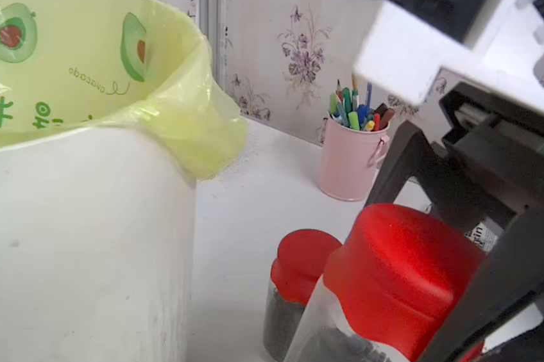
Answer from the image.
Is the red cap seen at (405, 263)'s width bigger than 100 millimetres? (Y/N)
N
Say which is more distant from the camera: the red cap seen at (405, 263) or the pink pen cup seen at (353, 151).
the pink pen cup
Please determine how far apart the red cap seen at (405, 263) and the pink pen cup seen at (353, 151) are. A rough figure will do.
about 489 millimetres
